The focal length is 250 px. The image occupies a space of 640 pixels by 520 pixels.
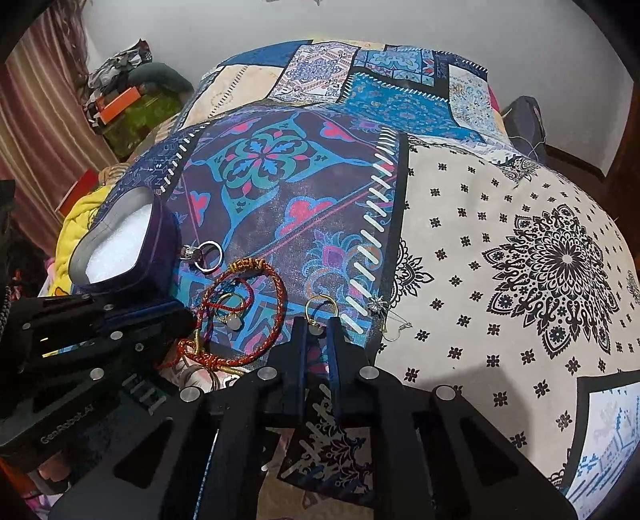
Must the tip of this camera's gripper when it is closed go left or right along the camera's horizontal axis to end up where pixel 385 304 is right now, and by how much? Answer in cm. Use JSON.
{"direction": "right", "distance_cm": 3.8}

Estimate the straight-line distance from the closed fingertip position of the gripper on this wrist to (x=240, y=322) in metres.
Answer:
0.042

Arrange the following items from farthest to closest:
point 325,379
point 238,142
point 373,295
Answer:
1. point 238,142
2. point 373,295
3. point 325,379

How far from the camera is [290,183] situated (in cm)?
16.2

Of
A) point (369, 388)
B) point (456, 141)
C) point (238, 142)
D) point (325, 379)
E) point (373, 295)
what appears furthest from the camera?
point (456, 141)

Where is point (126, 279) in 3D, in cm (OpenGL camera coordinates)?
(-11.3, -0.9, -11.9)

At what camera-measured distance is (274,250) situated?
151 mm

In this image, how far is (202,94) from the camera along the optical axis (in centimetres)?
44.8

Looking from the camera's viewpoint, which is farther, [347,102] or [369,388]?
[347,102]

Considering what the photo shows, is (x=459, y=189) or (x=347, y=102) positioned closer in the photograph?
(x=459, y=189)

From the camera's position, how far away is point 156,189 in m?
0.210

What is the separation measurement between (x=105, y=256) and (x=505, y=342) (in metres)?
0.258

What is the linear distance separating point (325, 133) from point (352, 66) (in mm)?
418

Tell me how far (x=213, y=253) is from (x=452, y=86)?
0.596 meters

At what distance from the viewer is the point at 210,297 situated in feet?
0.468

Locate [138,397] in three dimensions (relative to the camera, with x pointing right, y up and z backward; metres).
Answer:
(-0.104, -0.079, -0.105)

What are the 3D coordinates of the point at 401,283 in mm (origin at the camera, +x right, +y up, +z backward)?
(50, -11, -131)

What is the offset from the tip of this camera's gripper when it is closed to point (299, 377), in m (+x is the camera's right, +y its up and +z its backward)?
(-0.005, -0.002, 0.051)

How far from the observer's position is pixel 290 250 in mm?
149

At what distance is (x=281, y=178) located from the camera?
164 mm

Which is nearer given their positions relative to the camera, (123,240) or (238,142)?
(123,240)

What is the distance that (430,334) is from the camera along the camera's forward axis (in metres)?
0.109

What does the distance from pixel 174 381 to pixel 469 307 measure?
0.163 m

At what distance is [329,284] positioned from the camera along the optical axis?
13.8cm

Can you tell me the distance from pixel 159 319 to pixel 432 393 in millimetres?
130

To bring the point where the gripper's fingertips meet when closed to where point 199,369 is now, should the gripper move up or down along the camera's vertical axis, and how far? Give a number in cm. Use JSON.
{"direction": "down", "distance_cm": 2.1}

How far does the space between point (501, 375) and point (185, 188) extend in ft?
0.838
